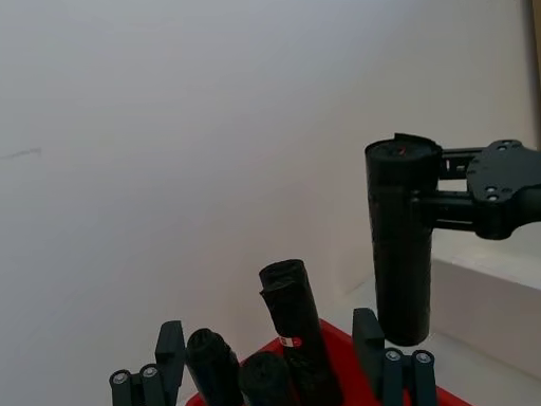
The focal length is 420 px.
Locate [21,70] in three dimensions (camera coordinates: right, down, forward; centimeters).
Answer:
(-25.2, -13.4, 40.3)

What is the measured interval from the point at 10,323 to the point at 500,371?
50.5 centimetres

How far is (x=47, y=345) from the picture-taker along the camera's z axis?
44.1 centimetres

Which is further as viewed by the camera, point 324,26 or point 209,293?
point 324,26

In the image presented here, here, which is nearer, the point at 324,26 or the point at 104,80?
the point at 104,80

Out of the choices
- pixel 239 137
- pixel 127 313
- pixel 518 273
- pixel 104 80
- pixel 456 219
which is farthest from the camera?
pixel 518 273

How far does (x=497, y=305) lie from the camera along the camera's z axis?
0.41m

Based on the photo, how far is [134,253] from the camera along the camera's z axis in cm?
47.9

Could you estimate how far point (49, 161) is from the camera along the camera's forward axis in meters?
0.42

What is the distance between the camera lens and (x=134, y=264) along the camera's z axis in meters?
0.48

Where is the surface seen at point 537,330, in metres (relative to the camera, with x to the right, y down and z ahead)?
(0.236, 0.113, 0.380)

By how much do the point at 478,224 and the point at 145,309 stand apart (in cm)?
38.3

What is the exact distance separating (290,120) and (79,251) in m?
0.31

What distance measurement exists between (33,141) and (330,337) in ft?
1.24

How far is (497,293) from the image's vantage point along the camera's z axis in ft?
1.31

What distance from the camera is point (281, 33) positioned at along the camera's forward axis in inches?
21.36

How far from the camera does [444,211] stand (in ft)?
0.83

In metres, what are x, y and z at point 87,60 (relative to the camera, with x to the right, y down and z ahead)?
(-0.197, -0.152, 0.432)

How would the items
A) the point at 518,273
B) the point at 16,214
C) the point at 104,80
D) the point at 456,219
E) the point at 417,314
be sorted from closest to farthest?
the point at 456,219 < the point at 417,314 < the point at 16,214 < the point at 104,80 < the point at 518,273

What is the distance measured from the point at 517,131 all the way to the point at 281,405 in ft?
2.46

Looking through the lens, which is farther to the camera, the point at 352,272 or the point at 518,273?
the point at 352,272

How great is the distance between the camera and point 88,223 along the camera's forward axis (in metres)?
0.45

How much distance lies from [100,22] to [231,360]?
369mm
